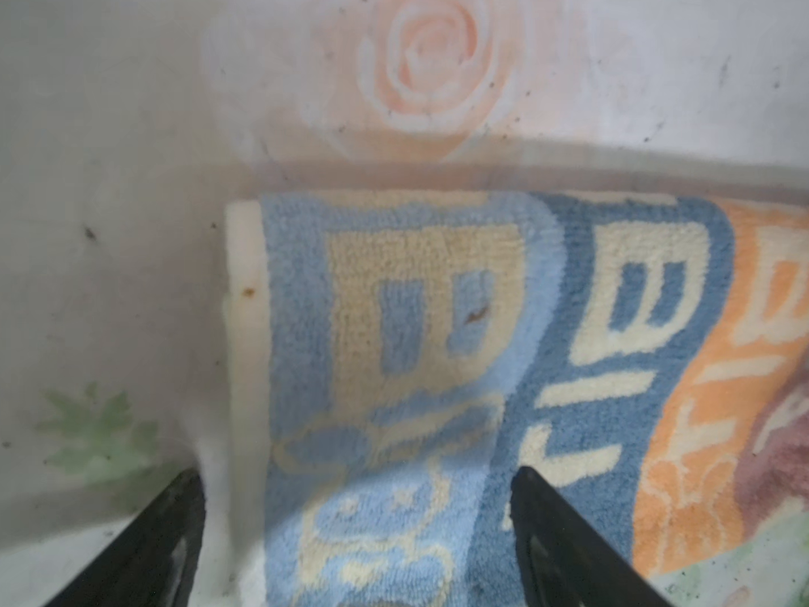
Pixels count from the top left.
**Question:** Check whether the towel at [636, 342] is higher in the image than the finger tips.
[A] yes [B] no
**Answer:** [A] yes

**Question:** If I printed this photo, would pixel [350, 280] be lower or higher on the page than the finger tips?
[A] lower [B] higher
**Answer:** [B] higher

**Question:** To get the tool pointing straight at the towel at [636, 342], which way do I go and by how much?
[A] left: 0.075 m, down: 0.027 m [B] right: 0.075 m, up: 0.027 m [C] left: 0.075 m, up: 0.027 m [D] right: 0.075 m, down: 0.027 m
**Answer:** [B] right: 0.075 m, up: 0.027 m

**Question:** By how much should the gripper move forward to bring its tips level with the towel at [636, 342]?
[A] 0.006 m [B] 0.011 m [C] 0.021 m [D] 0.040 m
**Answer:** [C] 0.021 m

